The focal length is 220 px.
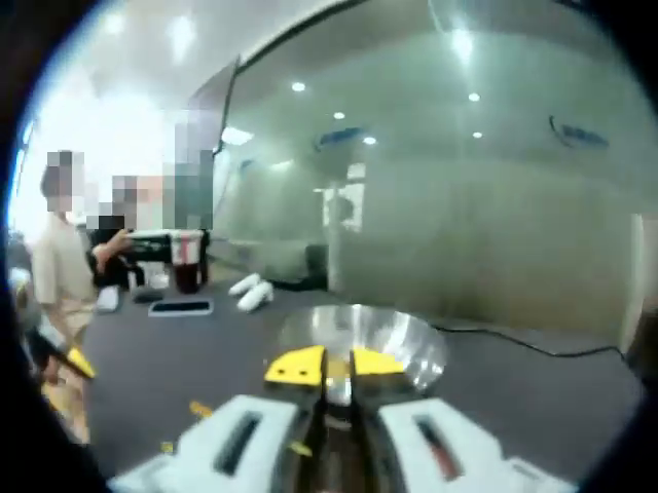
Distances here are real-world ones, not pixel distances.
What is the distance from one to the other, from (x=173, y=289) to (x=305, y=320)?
0.53 metres

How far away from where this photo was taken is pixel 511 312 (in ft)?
1.29

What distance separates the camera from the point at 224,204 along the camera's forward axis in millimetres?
1213

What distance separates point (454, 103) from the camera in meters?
0.44

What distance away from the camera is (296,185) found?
81.3 cm

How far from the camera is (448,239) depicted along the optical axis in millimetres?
498

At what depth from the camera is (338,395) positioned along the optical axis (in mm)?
131

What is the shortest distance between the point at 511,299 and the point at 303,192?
761 mm

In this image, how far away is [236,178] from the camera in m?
1.11

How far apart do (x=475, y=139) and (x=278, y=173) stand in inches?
30.23

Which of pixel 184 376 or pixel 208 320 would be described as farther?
pixel 208 320

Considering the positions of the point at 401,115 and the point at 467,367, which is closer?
the point at 467,367

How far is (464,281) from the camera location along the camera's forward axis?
1.562ft

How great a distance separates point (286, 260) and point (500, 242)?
76.0cm

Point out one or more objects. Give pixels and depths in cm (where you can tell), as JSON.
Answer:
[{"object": "small yellow candy", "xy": [337, 384]}, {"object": "bowl", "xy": [411, 339], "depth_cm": 23.6}, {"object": "cable", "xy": [549, 353]}]

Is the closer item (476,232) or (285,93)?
(476,232)

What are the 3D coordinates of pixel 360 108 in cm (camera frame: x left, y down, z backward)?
(-7.5, -47.7, -61.9)

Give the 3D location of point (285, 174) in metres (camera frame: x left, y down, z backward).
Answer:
(0.221, -0.314, -0.850)
